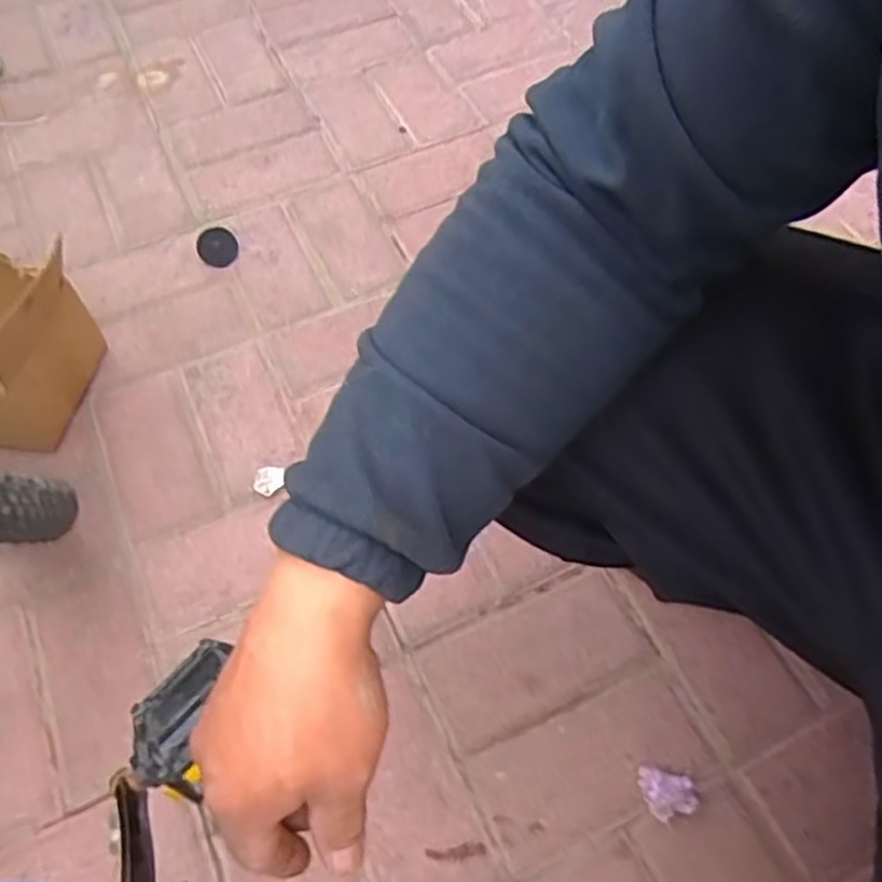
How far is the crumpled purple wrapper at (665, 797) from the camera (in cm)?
60.6
